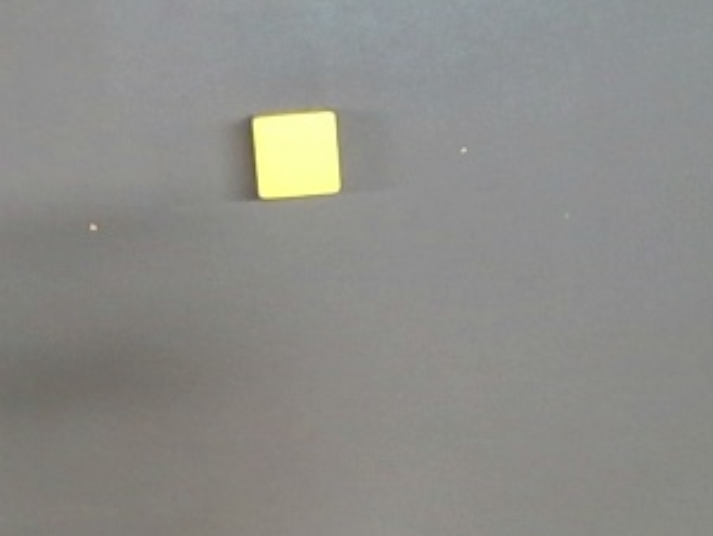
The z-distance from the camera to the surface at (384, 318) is 623 millimetres.
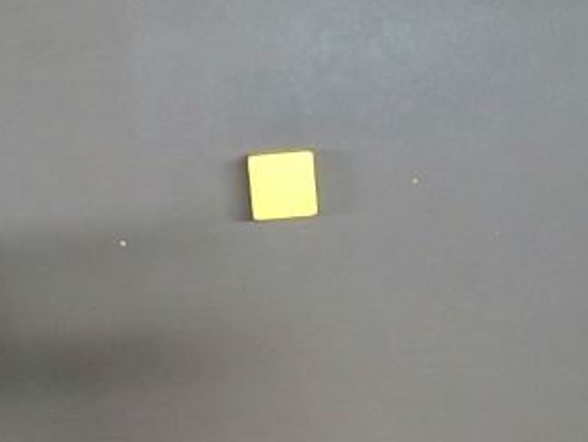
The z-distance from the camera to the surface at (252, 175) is 562 millimetres.
